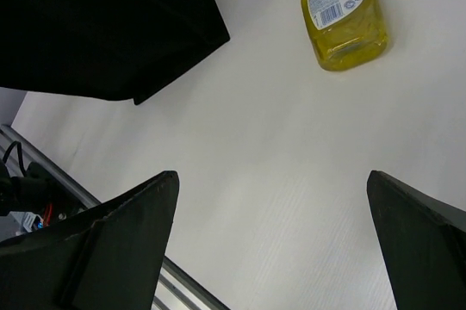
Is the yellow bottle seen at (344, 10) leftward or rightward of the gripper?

Right

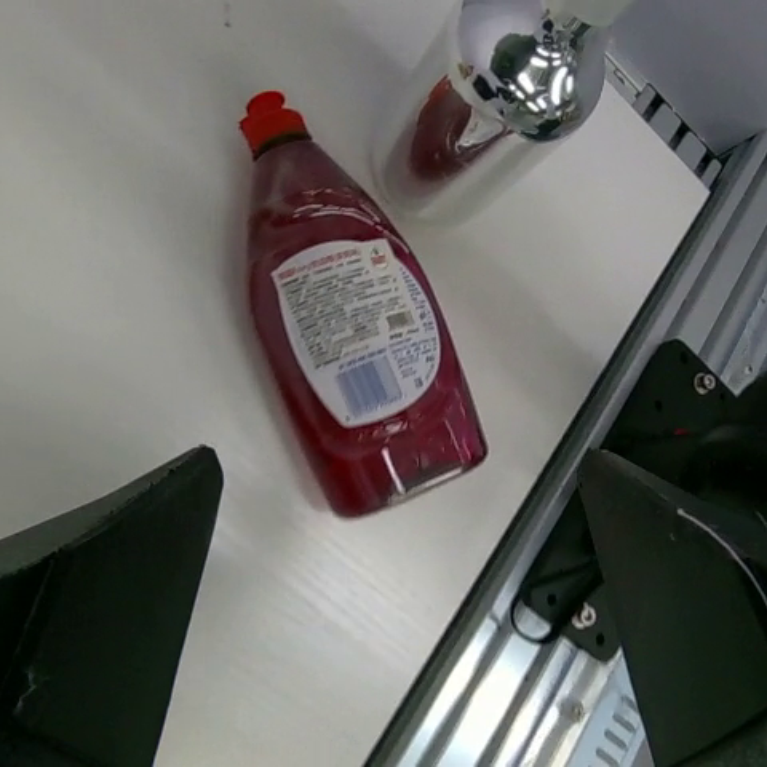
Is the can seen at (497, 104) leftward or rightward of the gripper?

Right

